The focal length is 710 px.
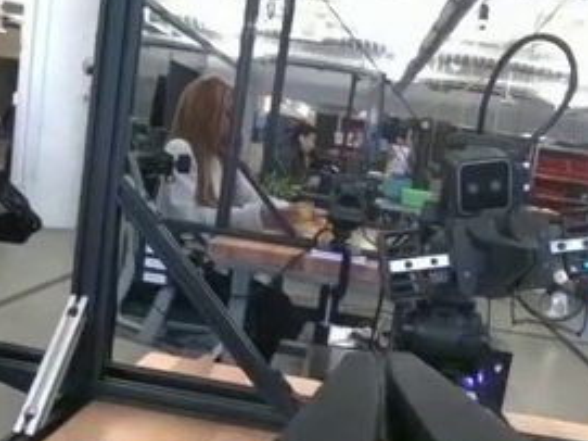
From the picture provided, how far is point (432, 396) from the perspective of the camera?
8.6 cm

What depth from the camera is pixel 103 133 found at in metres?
0.721

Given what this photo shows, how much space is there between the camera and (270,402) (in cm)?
74.0

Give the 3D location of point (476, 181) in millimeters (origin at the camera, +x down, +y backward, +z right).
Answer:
(-33, -610, 159)

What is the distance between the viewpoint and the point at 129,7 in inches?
28.14

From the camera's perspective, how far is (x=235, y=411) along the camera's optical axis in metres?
0.757

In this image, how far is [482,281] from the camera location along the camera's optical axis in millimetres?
573

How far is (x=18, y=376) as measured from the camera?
75.9cm

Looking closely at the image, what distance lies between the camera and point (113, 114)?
71.8 centimetres

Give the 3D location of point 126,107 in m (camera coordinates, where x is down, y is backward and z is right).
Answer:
(-0.114, -0.725, -0.170)

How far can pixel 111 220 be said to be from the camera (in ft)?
2.386
